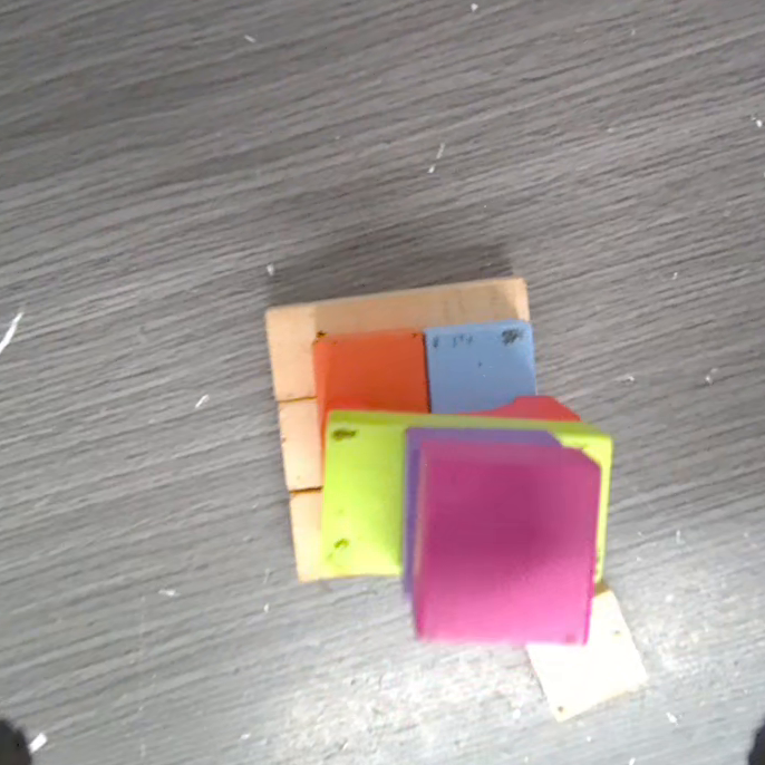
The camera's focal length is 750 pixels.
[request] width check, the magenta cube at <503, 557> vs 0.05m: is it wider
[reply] No.
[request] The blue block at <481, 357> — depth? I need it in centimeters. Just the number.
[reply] 19.9
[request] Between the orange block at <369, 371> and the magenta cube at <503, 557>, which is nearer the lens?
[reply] magenta cube
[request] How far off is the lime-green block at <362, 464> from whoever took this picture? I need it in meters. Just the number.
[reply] 0.155
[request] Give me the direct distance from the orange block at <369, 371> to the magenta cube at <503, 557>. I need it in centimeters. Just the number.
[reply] 7.9
